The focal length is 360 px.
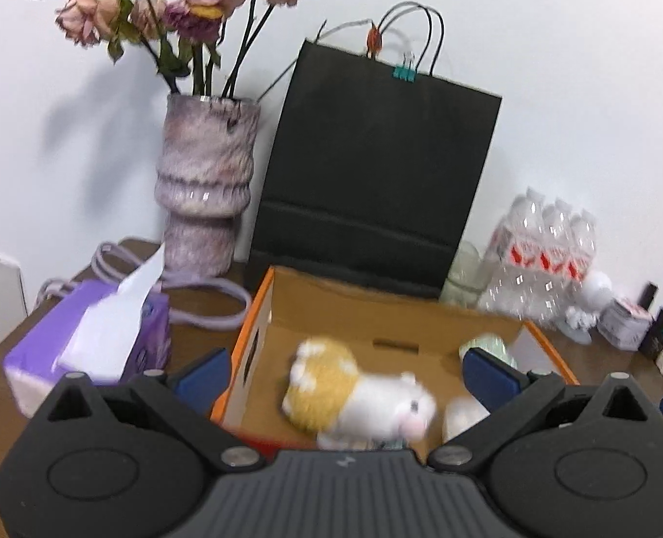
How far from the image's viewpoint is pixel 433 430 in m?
0.315

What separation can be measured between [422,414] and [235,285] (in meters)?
0.292

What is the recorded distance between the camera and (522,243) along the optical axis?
50.7 cm

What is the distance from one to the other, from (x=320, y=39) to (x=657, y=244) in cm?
79.5

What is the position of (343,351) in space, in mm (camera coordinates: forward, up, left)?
(318, -74, -11)

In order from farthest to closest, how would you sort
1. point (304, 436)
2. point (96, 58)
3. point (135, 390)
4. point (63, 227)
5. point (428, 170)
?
1. point (63, 227)
2. point (96, 58)
3. point (428, 170)
4. point (304, 436)
5. point (135, 390)

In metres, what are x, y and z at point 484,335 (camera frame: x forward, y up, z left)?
(0.401, -0.081, -0.182)

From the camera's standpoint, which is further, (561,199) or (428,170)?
(561,199)

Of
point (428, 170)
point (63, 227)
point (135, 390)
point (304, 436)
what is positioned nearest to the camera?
point (135, 390)

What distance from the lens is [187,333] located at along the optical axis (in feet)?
1.220

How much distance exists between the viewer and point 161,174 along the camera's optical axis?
1.365ft

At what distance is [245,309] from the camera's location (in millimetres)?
433

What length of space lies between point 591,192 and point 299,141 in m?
0.521

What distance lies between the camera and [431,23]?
42.4 centimetres

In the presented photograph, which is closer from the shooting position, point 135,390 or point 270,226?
point 135,390

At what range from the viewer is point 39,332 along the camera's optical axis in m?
0.209

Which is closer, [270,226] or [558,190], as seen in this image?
[270,226]

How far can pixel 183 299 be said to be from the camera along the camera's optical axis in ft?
1.392

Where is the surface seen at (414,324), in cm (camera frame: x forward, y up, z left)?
(42.1, -6.6, -9.9)

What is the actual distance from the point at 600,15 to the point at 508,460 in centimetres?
73.4

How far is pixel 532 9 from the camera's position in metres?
0.403

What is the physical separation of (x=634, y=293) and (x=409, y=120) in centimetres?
66.6

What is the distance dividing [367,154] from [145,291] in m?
0.293
